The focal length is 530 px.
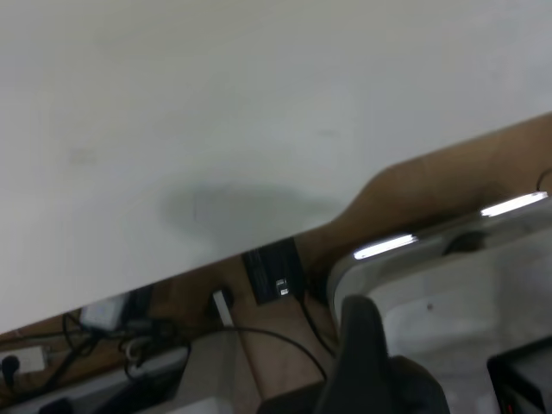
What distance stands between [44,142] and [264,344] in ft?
3.19

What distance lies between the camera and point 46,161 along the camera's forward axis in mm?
363

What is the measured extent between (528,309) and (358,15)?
1.907 feet

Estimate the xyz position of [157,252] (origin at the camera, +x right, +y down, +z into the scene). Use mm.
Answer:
(-88, 27, 372)

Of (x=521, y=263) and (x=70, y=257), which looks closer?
(x=70, y=257)

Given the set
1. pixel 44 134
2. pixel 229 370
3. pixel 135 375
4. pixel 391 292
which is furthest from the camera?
pixel 135 375

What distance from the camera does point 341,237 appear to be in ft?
4.01

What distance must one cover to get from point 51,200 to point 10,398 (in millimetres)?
1056

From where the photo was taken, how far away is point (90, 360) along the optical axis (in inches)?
47.98

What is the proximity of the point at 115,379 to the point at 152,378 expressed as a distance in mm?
96

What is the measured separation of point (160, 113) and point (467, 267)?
1.798ft

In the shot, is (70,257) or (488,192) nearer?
(70,257)

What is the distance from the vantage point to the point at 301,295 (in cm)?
121.6

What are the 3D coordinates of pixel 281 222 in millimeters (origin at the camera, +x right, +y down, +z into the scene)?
(0, 6, 377)

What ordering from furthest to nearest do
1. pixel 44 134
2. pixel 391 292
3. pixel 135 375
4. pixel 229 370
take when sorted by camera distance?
pixel 135 375
pixel 229 370
pixel 391 292
pixel 44 134

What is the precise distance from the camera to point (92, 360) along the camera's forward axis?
1219 mm

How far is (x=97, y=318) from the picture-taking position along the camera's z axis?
113.3 centimetres

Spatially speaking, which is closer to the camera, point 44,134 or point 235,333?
point 44,134

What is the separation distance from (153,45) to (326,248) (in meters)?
0.90

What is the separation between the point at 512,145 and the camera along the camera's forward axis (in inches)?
48.62

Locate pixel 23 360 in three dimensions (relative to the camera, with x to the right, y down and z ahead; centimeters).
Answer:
(-57.7, 32.9, 119.4)

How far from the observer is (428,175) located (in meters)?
1.22

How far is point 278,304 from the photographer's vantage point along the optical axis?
124.2 centimetres
